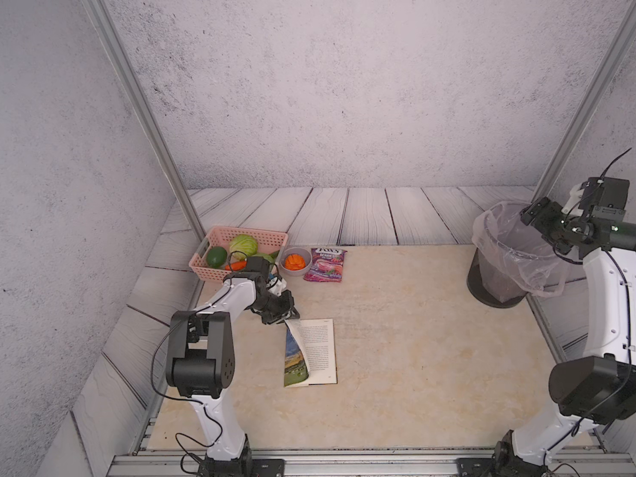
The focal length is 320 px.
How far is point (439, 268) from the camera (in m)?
1.17
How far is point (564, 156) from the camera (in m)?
0.96
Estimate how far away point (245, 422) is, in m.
0.85
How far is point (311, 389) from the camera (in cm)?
88.4
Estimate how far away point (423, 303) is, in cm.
106.5
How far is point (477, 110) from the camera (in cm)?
89.5
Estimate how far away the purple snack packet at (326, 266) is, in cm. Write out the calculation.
Real size ≈ 12.4 cm
Edges: (309, 262), (343, 269)
Apparent size = √((343 − 309)² + (269 − 262)²) = 35 px
Depth = focal length × real size / apparent size = 320 × 12.4 / 35 = 113.4 cm
